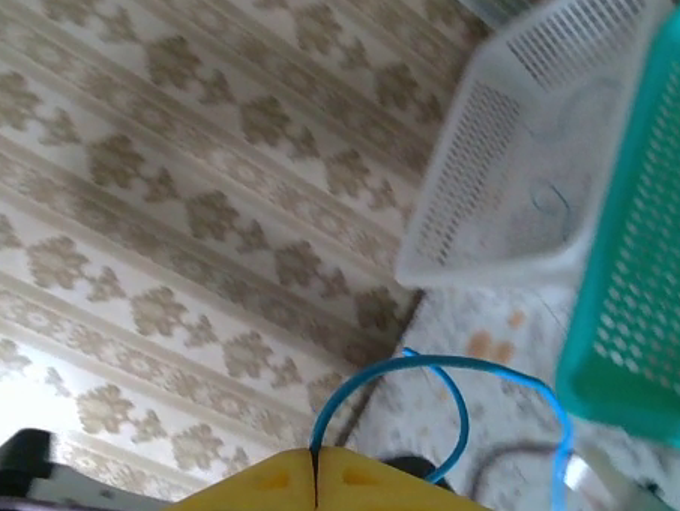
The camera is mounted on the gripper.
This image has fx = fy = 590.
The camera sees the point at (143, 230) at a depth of 0.72 meters.
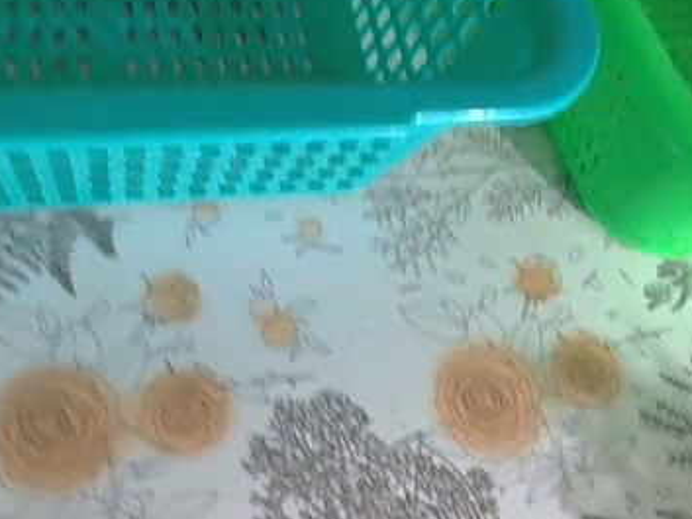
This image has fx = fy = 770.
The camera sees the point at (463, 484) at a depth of 0.26 meters.
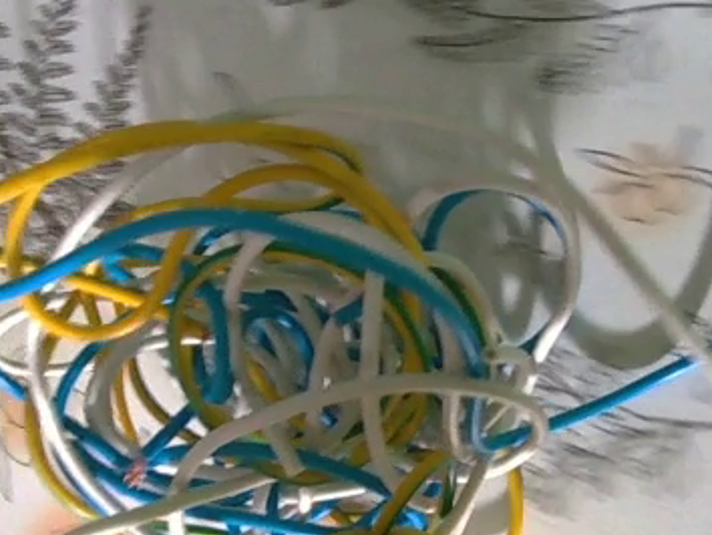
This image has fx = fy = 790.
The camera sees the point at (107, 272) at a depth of 0.12 meters.
